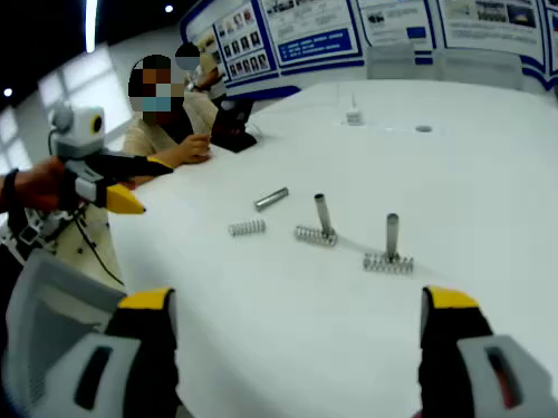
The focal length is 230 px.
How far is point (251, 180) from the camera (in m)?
0.444
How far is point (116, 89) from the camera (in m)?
2.950
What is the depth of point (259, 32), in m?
2.598
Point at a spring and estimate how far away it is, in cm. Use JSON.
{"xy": [309, 234], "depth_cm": 27.6}
